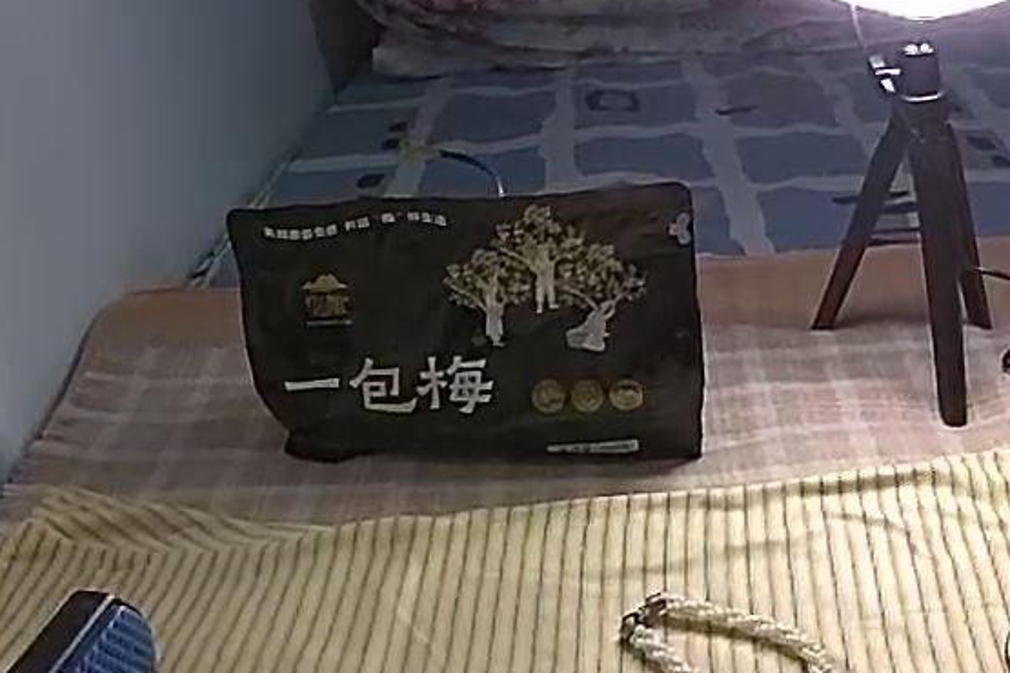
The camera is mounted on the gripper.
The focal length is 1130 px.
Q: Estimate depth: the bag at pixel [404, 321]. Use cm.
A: approximately 56.8cm
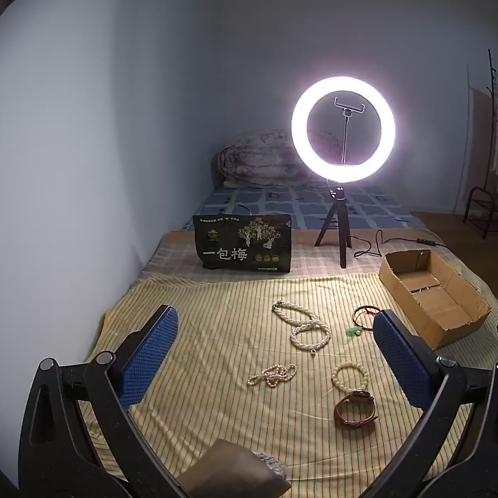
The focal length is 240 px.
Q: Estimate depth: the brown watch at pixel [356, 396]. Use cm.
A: approximately 27.3cm
